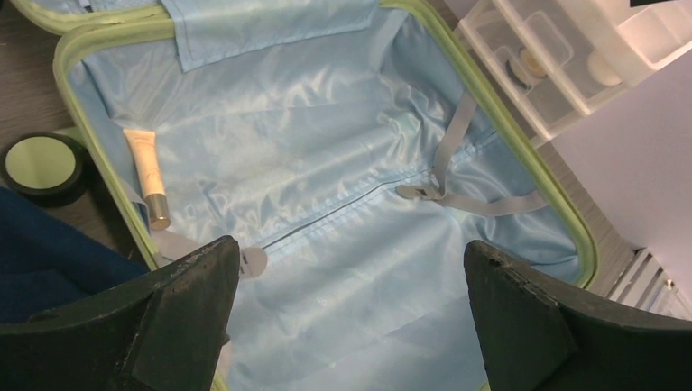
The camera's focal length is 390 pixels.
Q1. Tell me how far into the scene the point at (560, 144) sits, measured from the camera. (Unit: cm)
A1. 71.5 centimeters

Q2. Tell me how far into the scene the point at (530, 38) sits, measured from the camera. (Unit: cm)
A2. 53.7 centimeters

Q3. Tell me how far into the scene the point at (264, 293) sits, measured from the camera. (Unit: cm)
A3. 38.5 centimeters

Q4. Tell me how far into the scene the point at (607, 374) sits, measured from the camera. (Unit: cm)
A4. 6.3 centimeters

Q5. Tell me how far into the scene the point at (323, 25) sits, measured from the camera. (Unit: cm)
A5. 45.1 centimeters

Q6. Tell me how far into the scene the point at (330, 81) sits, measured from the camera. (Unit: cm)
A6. 53.0 centimeters

